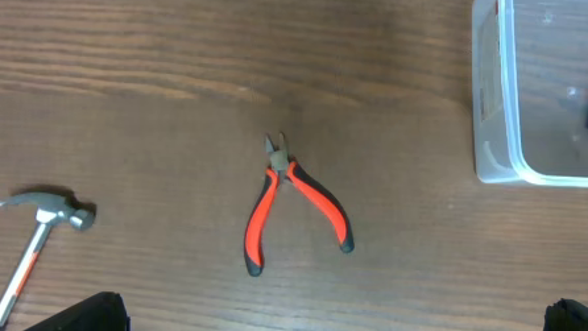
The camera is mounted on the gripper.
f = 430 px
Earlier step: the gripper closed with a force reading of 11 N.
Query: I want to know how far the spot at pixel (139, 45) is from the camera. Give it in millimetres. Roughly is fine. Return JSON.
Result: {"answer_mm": 372}
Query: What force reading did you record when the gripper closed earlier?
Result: The recorded force reading was 11 N.
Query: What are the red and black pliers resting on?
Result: They are resting on a brown wooden surface.
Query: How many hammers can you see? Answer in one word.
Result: One
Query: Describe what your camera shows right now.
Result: A claw hammer, a pair of red and black pliers and part of a clear plastic container are on a brown wooden surface, with dark gripper tips at the lower corners.
